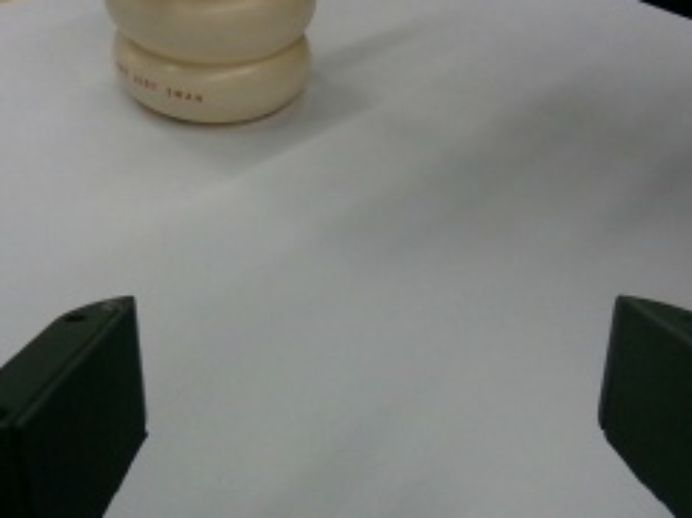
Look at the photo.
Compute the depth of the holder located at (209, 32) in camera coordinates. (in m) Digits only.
0.275
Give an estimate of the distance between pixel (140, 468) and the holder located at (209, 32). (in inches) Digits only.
7.4
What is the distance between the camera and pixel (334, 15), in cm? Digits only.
43.0
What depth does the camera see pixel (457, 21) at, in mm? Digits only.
443
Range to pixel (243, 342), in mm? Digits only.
221
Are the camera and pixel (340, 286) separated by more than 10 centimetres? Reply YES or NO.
YES
